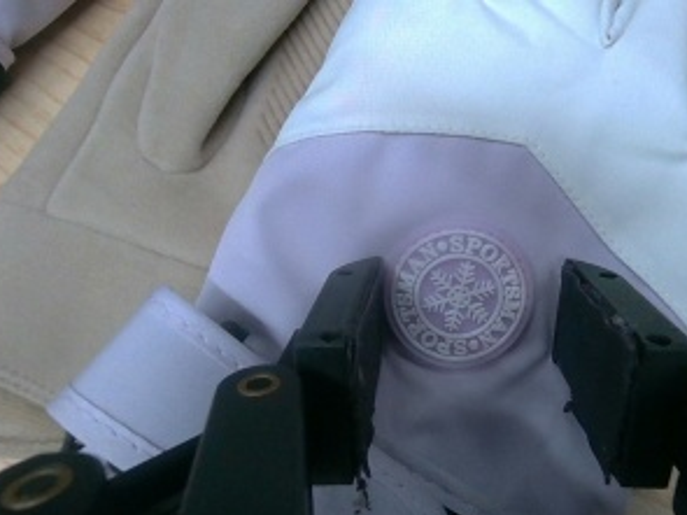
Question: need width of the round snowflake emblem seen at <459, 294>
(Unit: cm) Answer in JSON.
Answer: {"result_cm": 2.6}

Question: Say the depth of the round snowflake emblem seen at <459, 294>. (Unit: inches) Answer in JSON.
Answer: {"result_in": 3.9}

